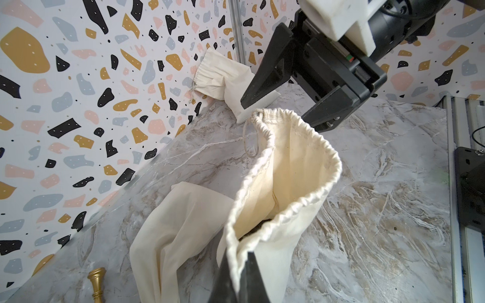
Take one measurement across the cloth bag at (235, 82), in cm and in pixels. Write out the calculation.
Real size ≈ 15.1 cm
Opposite edges: (222, 100), (248, 66)
Size in the image = √((248 - 222)² + (100 - 66)²) = 43 px
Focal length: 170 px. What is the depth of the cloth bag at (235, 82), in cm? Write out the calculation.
Distance = focal length · real size / size in the image = 170 · 15.1 / 43 = 59.7 cm
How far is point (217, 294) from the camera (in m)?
0.061
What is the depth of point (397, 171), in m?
0.409
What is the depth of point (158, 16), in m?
0.462
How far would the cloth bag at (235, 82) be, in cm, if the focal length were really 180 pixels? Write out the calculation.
Distance = focal length · real size / size in the image = 180 · 15.1 / 43 = 63.2 cm
